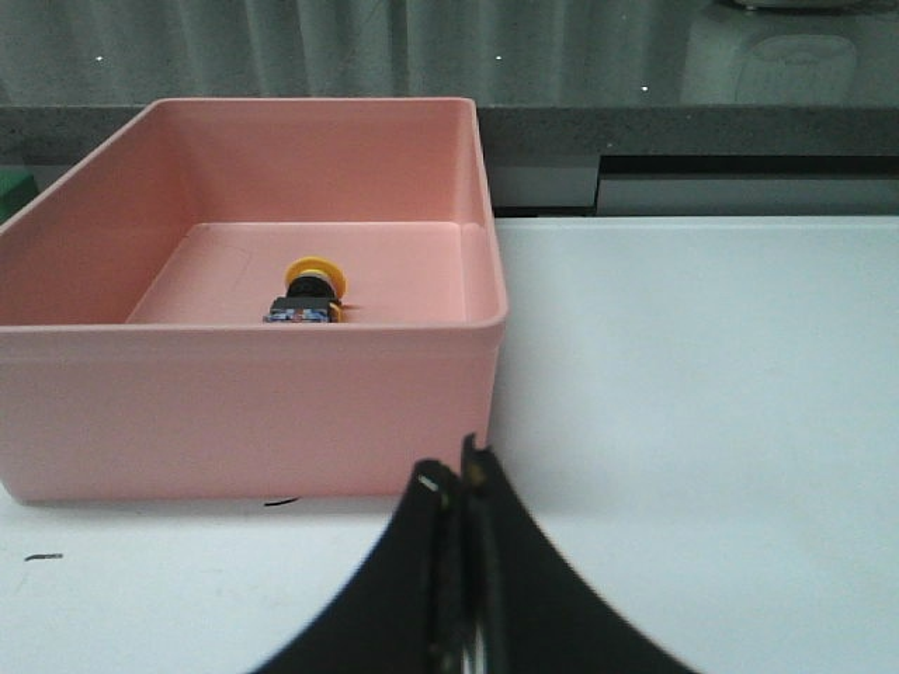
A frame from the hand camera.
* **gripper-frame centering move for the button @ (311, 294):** left: 8.7 centimetres, down: 6.2 centimetres
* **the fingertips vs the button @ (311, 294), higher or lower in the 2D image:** lower
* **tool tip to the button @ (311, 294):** 32.2 centimetres
